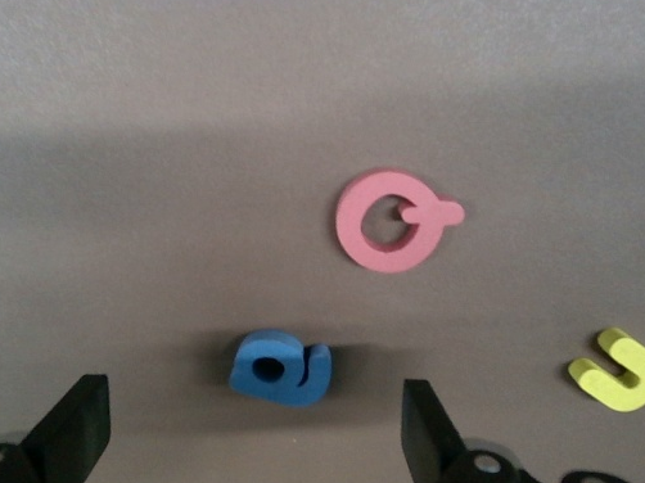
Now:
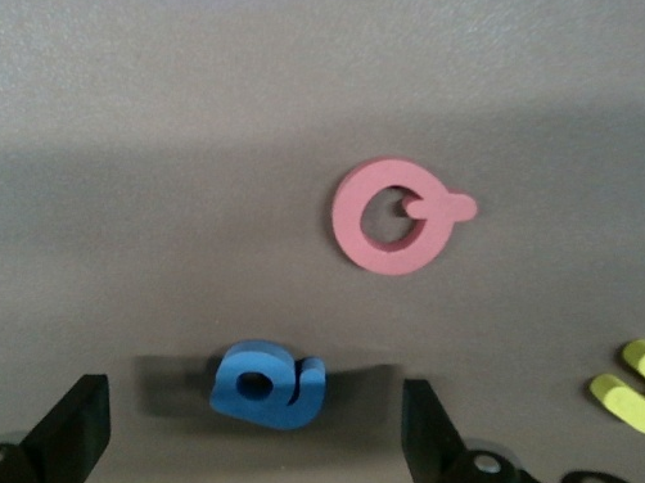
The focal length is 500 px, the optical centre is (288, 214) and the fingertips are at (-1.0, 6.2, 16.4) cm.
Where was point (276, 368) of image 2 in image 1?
[287, 353]
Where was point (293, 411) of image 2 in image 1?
[303, 391]
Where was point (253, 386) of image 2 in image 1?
[267, 368]
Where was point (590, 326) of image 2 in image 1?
[568, 316]
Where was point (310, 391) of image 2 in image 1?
[318, 373]
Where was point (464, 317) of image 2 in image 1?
[455, 309]
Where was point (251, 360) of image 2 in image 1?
[265, 347]
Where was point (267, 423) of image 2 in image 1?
[280, 401]
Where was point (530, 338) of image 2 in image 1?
[514, 327]
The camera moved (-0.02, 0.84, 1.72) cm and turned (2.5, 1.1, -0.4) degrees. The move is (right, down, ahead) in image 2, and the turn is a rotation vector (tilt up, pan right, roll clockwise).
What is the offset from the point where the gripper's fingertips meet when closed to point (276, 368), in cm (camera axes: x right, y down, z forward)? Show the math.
In image 1: (287, 353)
Lens distortion: small
Without the rotation = (287, 353) rotated by (-2.5, -1.1, 0.4) degrees = (276, 377)
Disparity in y = 377 - 368 = 9 px, too small to triangulate
Estimated depth ≈ 14.5 cm
Right of the camera = (x - centre x) · depth / focal length = (276 - 288) · 14.5 / 500 = -0.3 cm
Down from the camera = (y - centre y) · depth / focal length = (368 - 214) · 14.5 / 500 = 4.5 cm
Offset = (right, down, depth) - fingertips = (-0.3, 4.5, 14.5) - (-1.0, 6.2, 16.4) = (0.7, -1.7, -1.9) cm
Between the fingers? no
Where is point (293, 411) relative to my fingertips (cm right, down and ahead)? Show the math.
In image 1: (303, 391)
Lens distortion: small
Without the rotation = (303, 391) rotated by (-2.5, -1.1, 0.4) degrees = (292, 416)
Disparity in y = 416 - 411 = 5 px, too small to triangulate
Estimated depth ≈ 14.8 cm
Right of the camera = (x - centre x) · depth / focal length = (293 - 288) · 14.8 / 500 = 0.1 cm
Down from the camera = (y - centre y) · depth / focal length = (411 - 214) · 14.8 / 500 = 5.8 cm
Offset = (right, down, depth) - fingertips = (0.1, 5.8, 14.8) - (-1.0, 6.2, 16.4) = (1.1, -0.4, -1.6) cm
Between the fingers? yes
